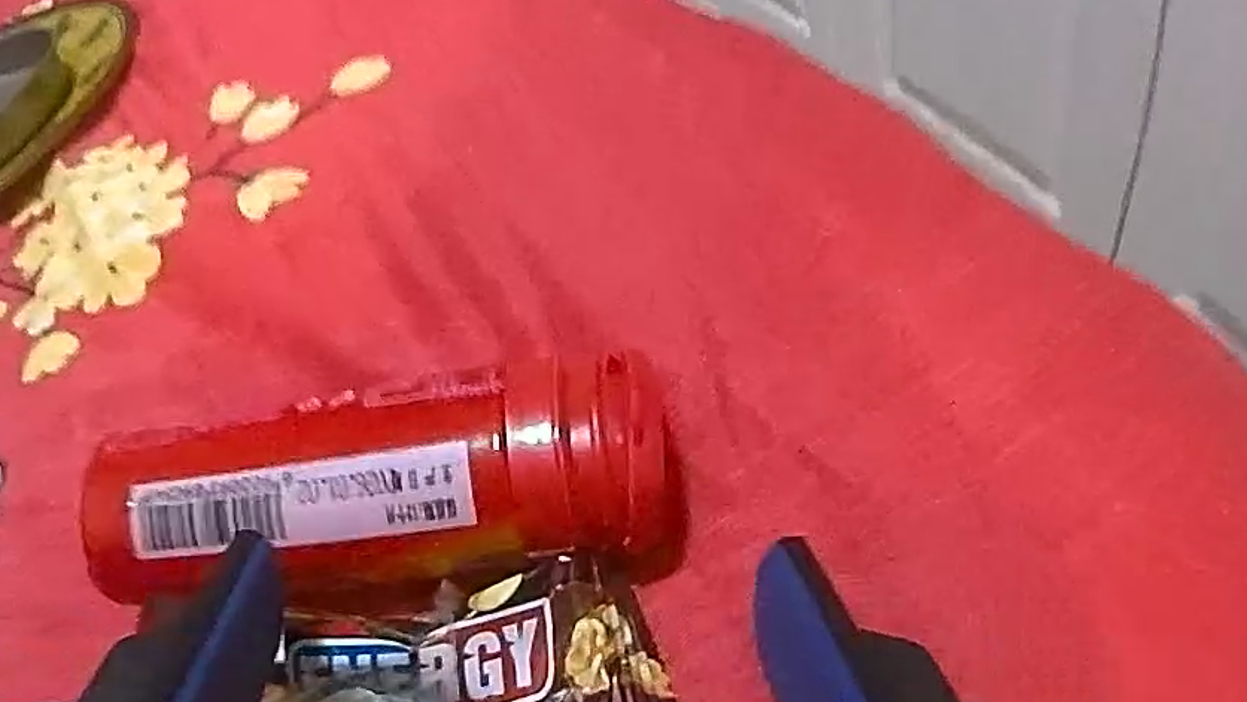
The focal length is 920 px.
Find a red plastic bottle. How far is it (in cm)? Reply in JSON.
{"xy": [490, 467], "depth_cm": 12.8}
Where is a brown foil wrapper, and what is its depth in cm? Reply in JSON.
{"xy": [547, 655], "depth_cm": 11.7}
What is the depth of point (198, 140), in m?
0.25
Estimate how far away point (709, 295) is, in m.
0.16
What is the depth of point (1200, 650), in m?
0.10
